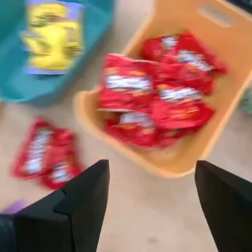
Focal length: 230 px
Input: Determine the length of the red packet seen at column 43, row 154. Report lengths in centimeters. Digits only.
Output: 7.4
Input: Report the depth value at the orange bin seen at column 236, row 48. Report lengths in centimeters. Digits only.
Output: 28.6
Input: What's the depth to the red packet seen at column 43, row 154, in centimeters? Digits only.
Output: 28.0
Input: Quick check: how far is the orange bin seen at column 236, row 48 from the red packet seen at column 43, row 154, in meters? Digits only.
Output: 0.276
